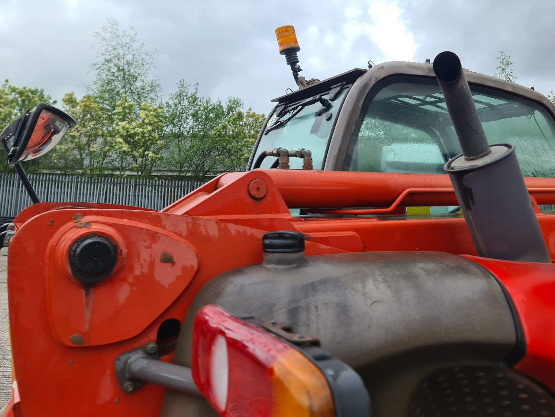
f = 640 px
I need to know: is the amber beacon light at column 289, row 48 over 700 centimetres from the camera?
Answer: No
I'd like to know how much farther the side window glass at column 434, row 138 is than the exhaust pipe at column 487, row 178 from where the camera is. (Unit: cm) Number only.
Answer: 103
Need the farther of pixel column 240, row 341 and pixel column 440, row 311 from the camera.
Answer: pixel column 440, row 311
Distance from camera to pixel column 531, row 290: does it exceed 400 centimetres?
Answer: No
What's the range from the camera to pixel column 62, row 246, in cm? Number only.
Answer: 156
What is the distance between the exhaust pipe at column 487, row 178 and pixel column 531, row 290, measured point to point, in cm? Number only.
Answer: 35
